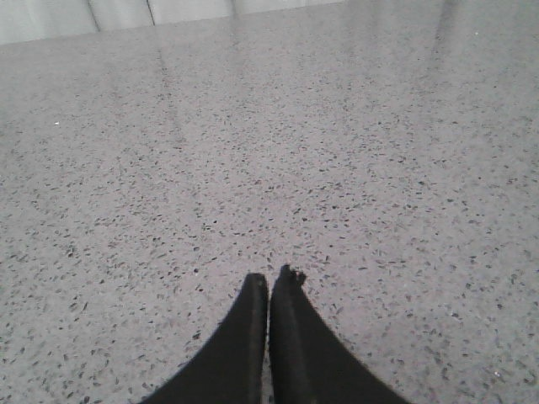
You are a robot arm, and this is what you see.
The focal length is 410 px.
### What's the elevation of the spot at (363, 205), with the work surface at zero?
0.0 cm

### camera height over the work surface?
13.6 cm

